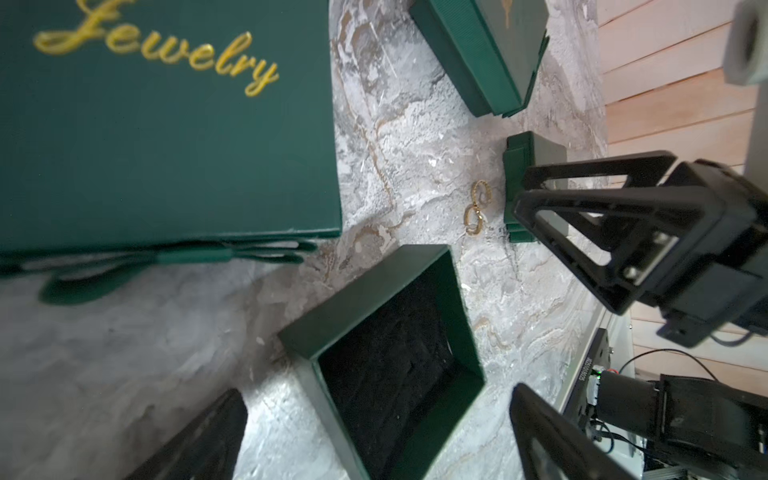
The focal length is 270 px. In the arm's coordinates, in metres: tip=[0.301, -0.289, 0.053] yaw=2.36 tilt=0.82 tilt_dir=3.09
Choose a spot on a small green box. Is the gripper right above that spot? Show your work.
Small green box: at (361, 352)
Spot straight below the gripper: (342, 375)
Error right in the picture ≈ 0.010 m
Error up in the picture ≈ 0.007 m
Picture right, in the arm's axes = (cos(yaw), sin(yaw)) = (cos(2.36), sin(2.36)) = (-0.710, 0.704)
Picture up, in the arm's axes = (-sin(yaw), cos(yaw)) = (-0.704, -0.710)
Move = error right × picture right + error up × picture up = 0.010 × (-0.710, 0.704) + 0.007 × (-0.704, -0.710) = (-0.012, 0.002) m
Target = tip + move = (0.301, -0.289) + (-0.012, 0.002) = (0.289, -0.287) m
Distance to move = √((-0.012)² + 0.002²) = 0.012 m
Lined up (within 0.02 m)? 0.012 < 0.02, so yes
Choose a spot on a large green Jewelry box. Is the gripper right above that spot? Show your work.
Large green Jewelry box: at (169, 149)
Spot straight below the gripper: (342, 375)
Error right in the picture ≈ -0.060 m
Error up in the picture ≈ 0.069 m
Picture right, in the arm's axes = (cos(yaw), sin(yaw)) = (cos(2.36), sin(2.36)) = (-0.710, 0.704)
Picture up, in the arm's axes = (-sin(yaw), cos(yaw)) = (-0.704, -0.710)
Move = error right × picture right + error up × picture up = -0.060 × (-0.710, 0.704) + 0.069 × (-0.704, -0.710) = (-0.006, -0.091) m
Target = tip + move = (0.301, -0.289) + (-0.006, -0.091) = (0.295, -0.380) m
Distance to move = √((-0.006)² + (-0.091)²) = 0.091 m
Lined up (within 0.02 m)? 0.091 ≥ 0.02, so no
